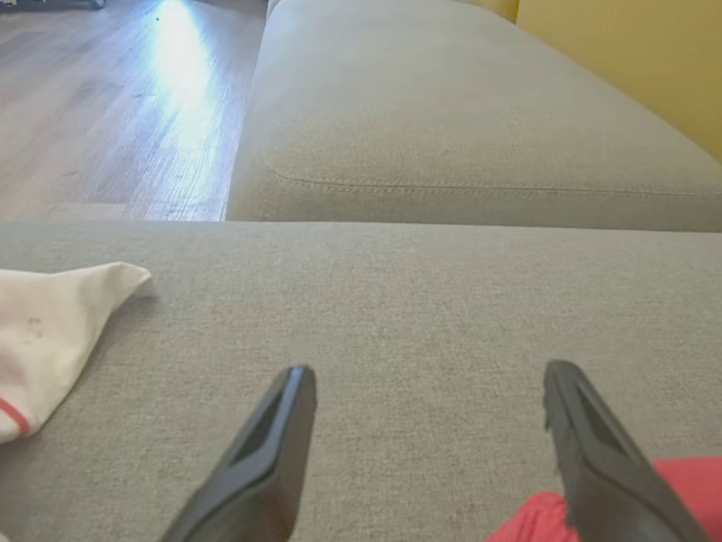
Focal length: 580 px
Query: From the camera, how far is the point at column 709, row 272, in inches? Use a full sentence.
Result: The point at column 709, row 272 is at a depth of 14 in.
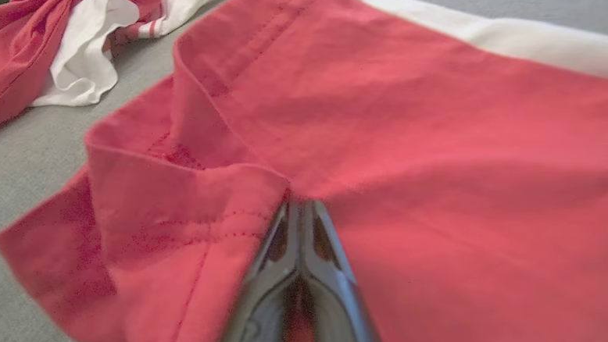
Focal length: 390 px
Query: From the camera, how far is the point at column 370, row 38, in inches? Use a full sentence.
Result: The point at column 370, row 38 is at a depth of 5 in.
